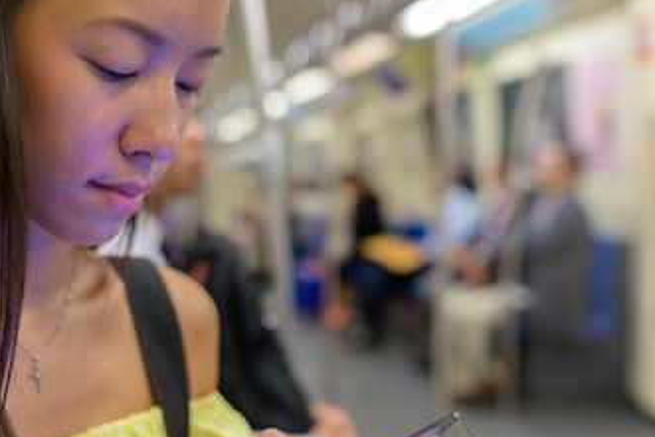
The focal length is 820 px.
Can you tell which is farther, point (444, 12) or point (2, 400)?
point (444, 12)

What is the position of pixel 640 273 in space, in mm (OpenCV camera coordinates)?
(1632, 295, 4568)

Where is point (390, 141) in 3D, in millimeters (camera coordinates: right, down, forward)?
(566, -705, 7707)

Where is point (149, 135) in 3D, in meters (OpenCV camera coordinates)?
(-0.14, -0.06, 0.63)

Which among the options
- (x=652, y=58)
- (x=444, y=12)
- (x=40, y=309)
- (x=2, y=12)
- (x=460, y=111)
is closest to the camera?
(x=2, y=12)

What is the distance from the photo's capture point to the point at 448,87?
3521 mm

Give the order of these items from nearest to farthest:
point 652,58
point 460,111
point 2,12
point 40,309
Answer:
point 2,12
point 40,309
point 652,58
point 460,111

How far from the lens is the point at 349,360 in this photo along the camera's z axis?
6300 mm

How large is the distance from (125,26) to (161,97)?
62 mm

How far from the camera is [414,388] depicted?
5307 millimetres

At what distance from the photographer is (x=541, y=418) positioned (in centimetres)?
452

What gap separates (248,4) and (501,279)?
3.53 metres

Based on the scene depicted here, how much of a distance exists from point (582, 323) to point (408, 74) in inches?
103

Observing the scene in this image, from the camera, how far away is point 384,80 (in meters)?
6.97

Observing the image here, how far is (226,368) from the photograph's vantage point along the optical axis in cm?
166

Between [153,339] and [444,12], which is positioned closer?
[153,339]

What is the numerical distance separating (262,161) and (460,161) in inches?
155

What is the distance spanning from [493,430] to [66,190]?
3.97 m

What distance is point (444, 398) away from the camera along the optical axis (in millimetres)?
3465

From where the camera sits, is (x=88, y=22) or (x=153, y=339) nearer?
(x=88, y=22)

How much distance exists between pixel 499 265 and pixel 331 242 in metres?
1.18

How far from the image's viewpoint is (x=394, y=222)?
793cm

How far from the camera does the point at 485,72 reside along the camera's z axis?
20.0 ft
